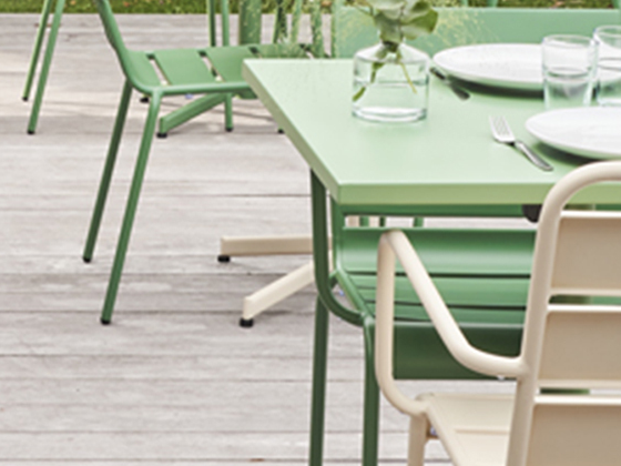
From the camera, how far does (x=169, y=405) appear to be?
9.34 ft

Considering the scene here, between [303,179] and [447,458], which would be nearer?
[447,458]

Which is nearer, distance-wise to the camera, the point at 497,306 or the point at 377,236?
the point at 497,306

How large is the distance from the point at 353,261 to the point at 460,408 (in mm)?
571

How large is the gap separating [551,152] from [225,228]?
1.89m

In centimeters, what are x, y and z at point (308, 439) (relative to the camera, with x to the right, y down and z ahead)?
(0, 25, 271)

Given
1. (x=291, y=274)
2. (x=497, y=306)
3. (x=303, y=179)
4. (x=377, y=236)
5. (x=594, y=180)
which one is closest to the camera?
(x=594, y=180)

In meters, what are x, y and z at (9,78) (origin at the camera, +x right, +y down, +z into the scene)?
(-0.82, -0.42, 6.06)

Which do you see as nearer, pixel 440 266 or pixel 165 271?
pixel 440 266

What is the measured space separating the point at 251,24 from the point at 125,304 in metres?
0.72

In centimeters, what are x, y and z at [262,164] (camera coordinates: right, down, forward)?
(-10, -14, 471)

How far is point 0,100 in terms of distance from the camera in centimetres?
564

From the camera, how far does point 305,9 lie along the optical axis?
3270mm

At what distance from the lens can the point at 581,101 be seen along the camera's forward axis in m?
2.43

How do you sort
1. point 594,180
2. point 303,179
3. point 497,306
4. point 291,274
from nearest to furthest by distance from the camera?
point 594,180 < point 497,306 < point 291,274 < point 303,179

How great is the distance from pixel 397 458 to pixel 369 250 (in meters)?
0.24

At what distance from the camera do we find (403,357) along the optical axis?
2.18 metres

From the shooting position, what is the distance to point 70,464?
8.47 ft

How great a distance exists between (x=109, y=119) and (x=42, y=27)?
282 millimetres

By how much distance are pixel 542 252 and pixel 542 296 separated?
1.7 inches

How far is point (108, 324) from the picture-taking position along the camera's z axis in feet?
10.7

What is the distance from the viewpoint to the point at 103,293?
11.4ft

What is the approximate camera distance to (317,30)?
3233mm
